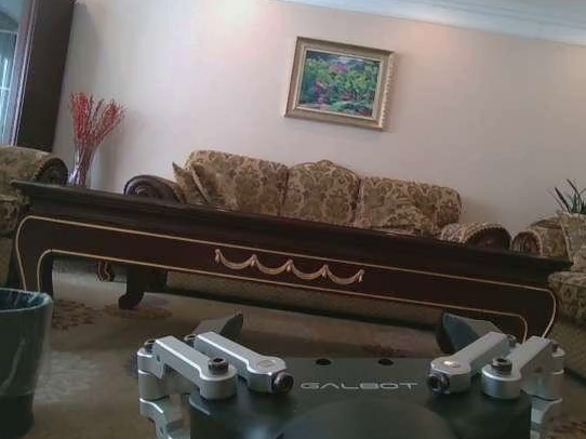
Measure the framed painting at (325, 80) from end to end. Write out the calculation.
Physical size ≈ 78.4 cm
Edge pixels: (291, 76), (388, 90)
Size in the image = √((388 - 291)² + (90 - 76)²) = 98 px
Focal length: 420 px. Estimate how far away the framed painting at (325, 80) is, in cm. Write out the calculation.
Distance = focal length · physical size / size in the image = 420 · 78.4 / 98 = 336.0 cm
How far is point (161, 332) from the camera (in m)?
1.660
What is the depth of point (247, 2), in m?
3.379
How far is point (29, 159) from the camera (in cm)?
189.9
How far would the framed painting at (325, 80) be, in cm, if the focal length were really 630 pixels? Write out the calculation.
Distance = focal length · physical size / size in the image = 630 · 78.4 / 98 = 504.0 cm
